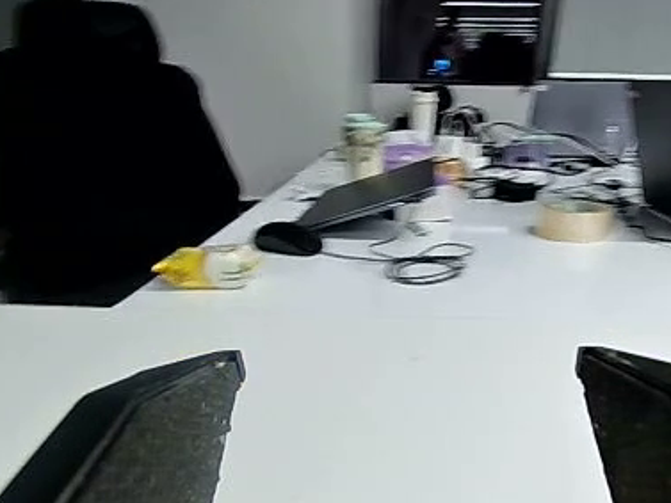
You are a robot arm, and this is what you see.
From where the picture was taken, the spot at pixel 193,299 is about 22.6 inches away.
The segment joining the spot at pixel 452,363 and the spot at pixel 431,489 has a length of 6.2 inches.
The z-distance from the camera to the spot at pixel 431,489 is 11.3 inches.
